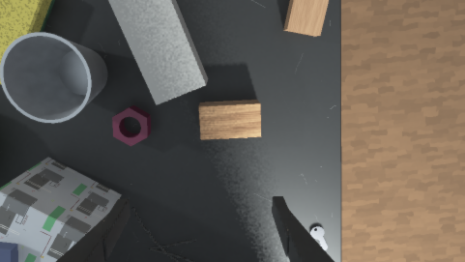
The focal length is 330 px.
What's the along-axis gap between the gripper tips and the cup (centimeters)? 20.5
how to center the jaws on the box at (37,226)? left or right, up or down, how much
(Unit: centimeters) left: 16.3 / down: 8.4
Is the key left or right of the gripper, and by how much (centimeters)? right: 14.0
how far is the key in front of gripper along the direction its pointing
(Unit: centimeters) 22.0
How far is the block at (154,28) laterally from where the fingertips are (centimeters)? left: 4.9
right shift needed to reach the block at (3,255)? No
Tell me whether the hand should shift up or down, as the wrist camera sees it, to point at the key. down
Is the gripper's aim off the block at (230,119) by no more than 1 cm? No
